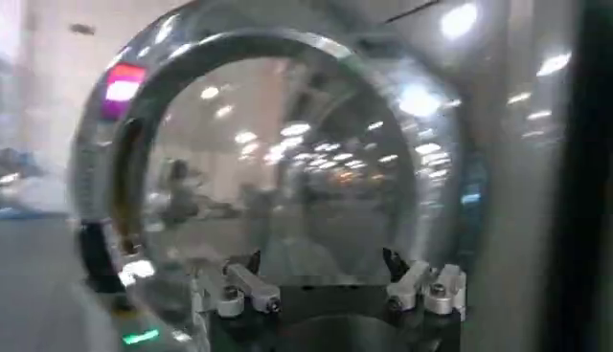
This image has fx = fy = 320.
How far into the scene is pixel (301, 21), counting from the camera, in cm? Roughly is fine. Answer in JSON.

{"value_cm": 24}

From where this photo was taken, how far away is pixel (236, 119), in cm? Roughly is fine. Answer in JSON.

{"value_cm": 30}

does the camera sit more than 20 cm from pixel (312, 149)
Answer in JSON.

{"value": true}

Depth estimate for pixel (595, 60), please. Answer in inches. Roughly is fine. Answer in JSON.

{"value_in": 12}

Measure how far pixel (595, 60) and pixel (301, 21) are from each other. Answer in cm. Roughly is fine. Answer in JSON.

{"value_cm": 29}

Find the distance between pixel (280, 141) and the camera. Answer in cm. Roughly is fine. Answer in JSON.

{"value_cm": 29}

